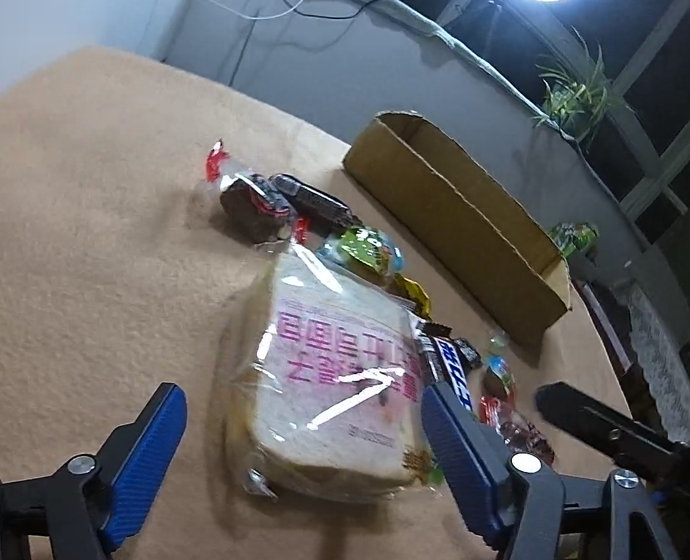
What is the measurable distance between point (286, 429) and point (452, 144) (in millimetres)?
424

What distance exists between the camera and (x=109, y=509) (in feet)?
0.181

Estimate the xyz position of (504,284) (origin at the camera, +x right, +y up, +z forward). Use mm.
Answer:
(143, -4, 318)

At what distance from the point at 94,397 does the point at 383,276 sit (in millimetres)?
204

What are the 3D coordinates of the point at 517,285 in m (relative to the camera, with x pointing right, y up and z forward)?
(0.153, -0.005, 0.312)

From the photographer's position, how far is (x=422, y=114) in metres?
0.775

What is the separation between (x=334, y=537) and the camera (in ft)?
0.443

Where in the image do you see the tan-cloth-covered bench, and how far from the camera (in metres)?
(5,309), 0.111 metres

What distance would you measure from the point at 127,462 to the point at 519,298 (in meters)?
0.324

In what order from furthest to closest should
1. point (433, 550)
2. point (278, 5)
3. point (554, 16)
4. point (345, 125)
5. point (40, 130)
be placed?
point (554, 16)
point (345, 125)
point (278, 5)
point (40, 130)
point (433, 550)

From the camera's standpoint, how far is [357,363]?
0.507 feet

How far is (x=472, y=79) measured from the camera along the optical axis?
71.7 centimetres

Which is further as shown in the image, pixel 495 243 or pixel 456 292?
pixel 456 292

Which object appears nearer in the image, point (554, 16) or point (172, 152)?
point (172, 152)

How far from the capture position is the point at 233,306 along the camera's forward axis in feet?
0.610

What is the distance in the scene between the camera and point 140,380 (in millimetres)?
133

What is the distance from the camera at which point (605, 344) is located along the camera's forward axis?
0.820m

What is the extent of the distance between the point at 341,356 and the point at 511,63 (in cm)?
97.9
